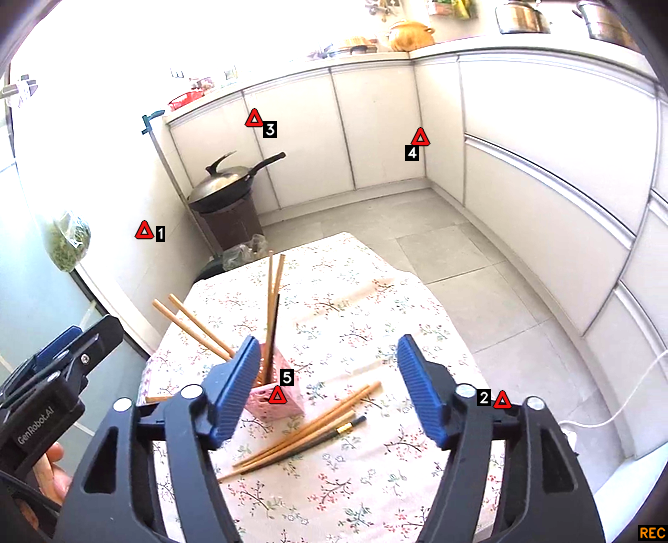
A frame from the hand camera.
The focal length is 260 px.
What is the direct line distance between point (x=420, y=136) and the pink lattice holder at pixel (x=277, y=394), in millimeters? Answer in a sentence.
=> It's about 1313 millimeters.
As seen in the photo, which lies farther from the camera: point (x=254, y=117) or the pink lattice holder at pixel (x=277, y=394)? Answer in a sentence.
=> Point (x=254, y=117) is the more distant one.
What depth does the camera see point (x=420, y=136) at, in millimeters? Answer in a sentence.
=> It's about 1124 millimeters away.
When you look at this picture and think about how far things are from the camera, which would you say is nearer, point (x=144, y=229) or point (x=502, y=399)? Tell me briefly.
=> Point (x=502, y=399), I think.
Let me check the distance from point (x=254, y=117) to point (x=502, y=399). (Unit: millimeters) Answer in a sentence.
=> I'd say 1385 millimeters.
